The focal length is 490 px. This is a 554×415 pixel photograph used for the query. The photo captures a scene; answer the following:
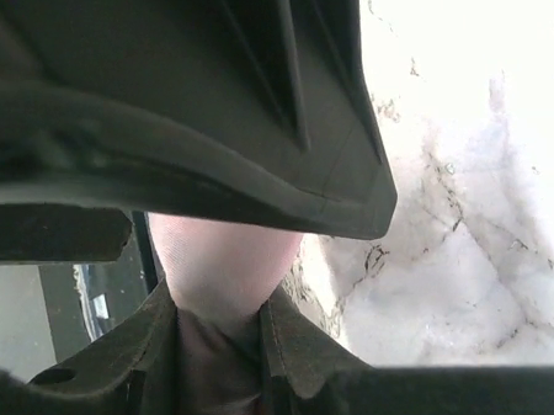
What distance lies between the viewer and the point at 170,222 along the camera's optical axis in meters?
0.11

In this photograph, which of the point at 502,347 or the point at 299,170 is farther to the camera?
the point at 502,347

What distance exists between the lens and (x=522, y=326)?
0.560 feet

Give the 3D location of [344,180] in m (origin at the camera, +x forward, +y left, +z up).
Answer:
(0.078, -0.011, 0.004)

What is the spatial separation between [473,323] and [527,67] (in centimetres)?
9.1

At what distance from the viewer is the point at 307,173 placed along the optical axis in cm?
6.9

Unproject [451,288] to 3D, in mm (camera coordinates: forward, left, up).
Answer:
(184, -65, -30)

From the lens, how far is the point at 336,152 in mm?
77

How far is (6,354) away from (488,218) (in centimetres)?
41.0

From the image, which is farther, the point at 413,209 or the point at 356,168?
the point at 413,209

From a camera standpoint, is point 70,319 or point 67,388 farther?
point 70,319

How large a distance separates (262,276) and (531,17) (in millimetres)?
129

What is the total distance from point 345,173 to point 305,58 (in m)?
0.02

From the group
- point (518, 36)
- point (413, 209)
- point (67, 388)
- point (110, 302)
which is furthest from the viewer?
point (110, 302)

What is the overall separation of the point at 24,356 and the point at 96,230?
1.039 ft

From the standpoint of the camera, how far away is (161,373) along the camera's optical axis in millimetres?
92

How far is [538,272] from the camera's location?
167 mm

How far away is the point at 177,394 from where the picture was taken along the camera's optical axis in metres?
0.11

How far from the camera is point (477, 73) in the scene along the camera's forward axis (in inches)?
6.89

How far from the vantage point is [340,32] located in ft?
0.26

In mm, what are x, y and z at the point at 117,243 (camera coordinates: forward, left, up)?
(145, 49, -11)

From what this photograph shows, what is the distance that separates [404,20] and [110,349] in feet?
0.53

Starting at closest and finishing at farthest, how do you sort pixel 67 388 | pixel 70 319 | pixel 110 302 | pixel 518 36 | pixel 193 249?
1. pixel 67 388
2. pixel 193 249
3. pixel 518 36
4. pixel 110 302
5. pixel 70 319
